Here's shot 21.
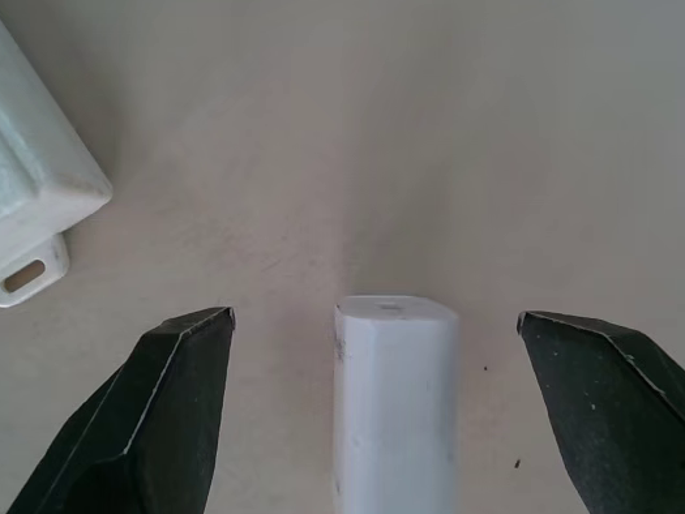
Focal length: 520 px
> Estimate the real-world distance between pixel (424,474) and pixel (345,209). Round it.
7 cm
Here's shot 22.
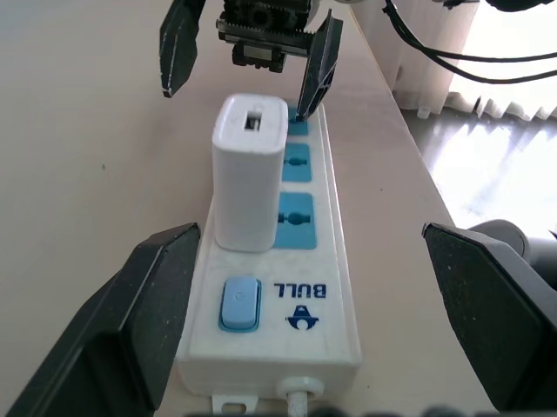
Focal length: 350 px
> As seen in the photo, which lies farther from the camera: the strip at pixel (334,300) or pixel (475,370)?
the strip at pixel (334,300)
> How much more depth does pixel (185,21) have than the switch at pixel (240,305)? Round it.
8 cm
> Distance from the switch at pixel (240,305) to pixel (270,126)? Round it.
6 cm
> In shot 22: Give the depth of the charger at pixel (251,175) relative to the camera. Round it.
11 cm
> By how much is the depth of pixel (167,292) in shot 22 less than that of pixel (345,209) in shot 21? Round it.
6 cm
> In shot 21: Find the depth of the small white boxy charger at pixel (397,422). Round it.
10 cm
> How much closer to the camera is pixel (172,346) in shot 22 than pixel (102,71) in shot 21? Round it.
4 cm
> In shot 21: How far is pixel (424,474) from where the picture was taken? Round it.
10 cm
